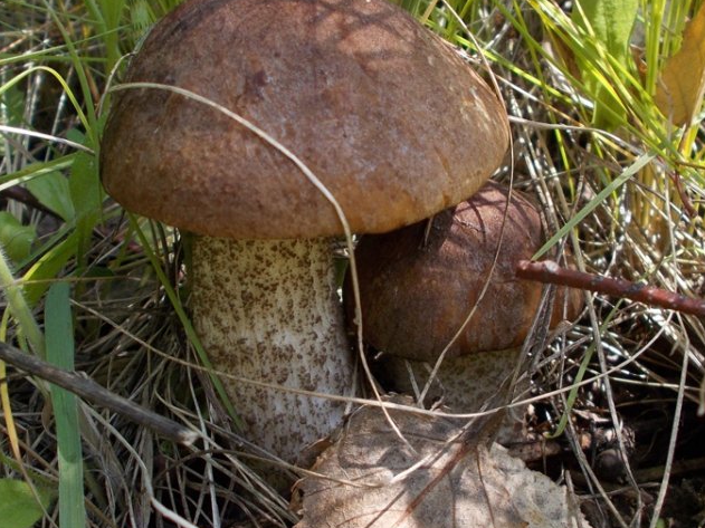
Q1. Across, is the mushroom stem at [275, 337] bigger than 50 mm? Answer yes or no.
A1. No

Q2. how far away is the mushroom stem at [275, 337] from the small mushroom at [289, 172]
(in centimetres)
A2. 5.5 cm

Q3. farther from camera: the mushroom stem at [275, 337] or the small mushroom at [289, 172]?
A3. The mushroom stem

